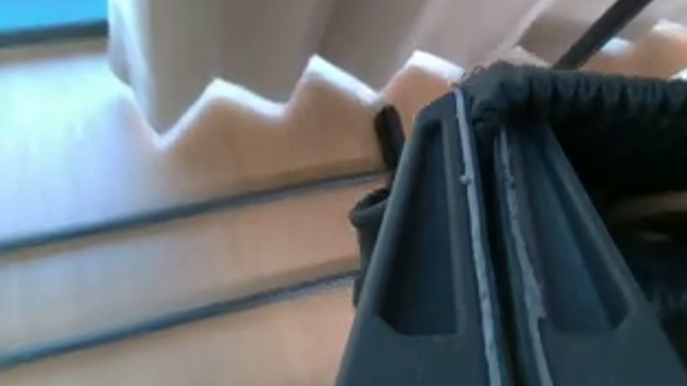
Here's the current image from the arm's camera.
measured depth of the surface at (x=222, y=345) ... 1.139 m
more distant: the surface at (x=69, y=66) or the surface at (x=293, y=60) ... the surface at (x=69, y=66)
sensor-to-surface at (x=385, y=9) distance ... 0.929 m
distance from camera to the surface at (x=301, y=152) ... 1.266 m
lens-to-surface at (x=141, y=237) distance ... 1.163 m
